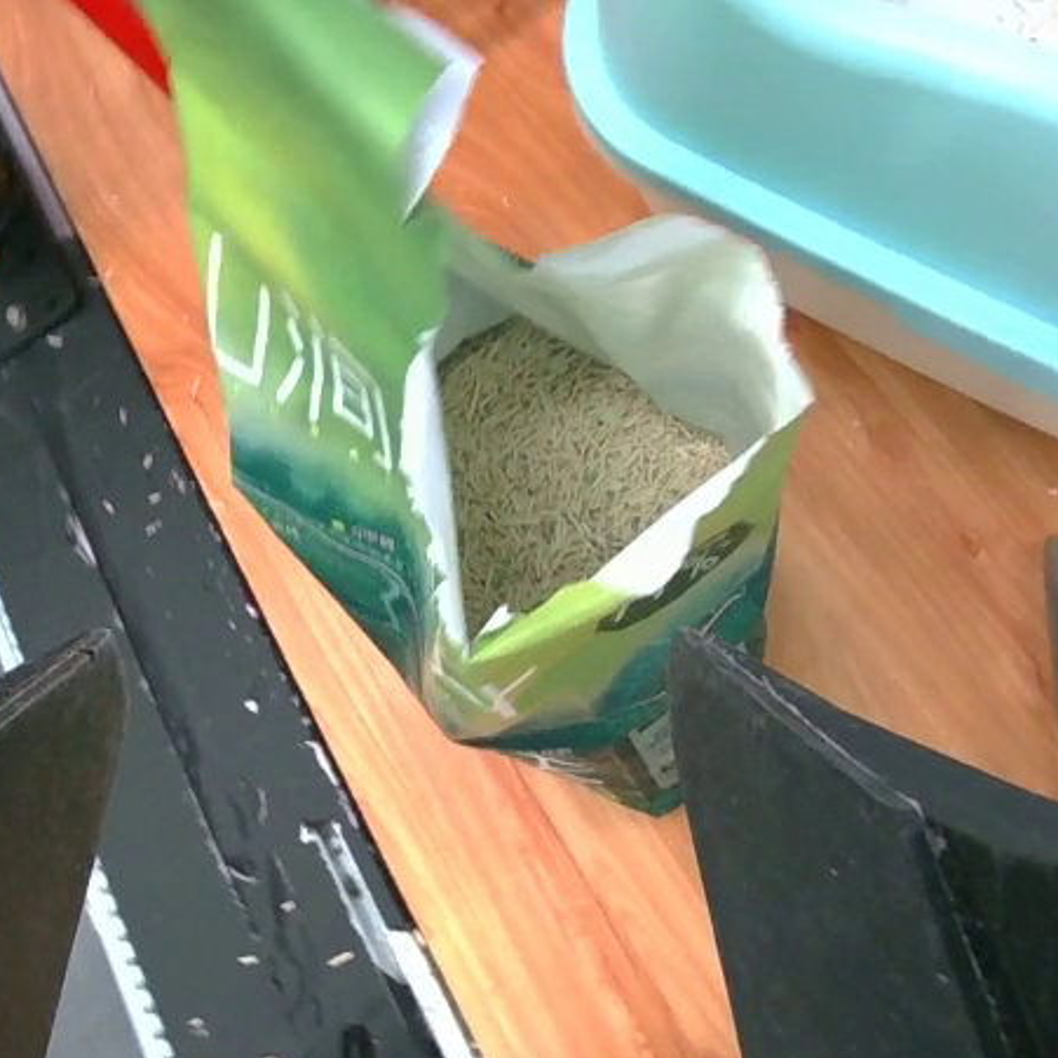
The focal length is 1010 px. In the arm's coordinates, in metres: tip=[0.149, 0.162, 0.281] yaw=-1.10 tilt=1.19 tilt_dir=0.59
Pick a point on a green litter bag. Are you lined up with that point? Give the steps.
Green litter bag: at (320, 80)
Where the gripper would land, going straight down: (546, 754)
Gap right in the picture ≈ -0.001 m
Gap up in the picture ≈ 0.091 m
Picture right, in the arm's axes = (cos(yaw), sin(yaw)) = (cos(-1.10), sin(-1.10)) = (0.454, -0.891)
Picture up, in the arm's axes = (-sin(yaw), cos(yaw)) = (0.891, 0.454)
Move = gap right × picture right + gap up × picture up = -0.001 × (0.454, -0.891) + 0.091 × (0.891, 0.454) = (0.081, 0.042) m
Goal = tip + move = (0.149, 0.162) + (0.081, 0.042) = (0.230, 0.204) m
Length of the move = √(0.081² + 0.042²) = 0.091 m
Lined up (within 0.02 m)? 0.091 ≥ 0.02, so no
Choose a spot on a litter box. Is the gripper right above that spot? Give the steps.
Litter box: at (1016, 216)
Where the gripper would land, going straight down: (546, 754)
Gap right in the picture ≈ 0.145 m
Gap up in the picture ≈ 0.142 m
Picture right, in the arm's axes = (cos(yaw), sin(yaw)) = (cos(-1.10), sin(-1.10)) = (0.454, -0.891)
Picture up, in the arm's axes = (-sin(yaw), cos(yaw)) = (0.891, 0.454)
Move = gap right × picture right + gap up × picture up = 0.145 × (0.454, -0.891) + 0.142 × (0.891, 0.454) = (0.192, -0.065) m
Goal = tip + move = (0.149, 0.162) + (0.192, -0.065) = (0.341, 0.097) m
Length of the move = √(0.192² + (-0.065)²) = 0.203 m
Lined up (within 0.02 m)? 0.203 ≥ 0.02, so no
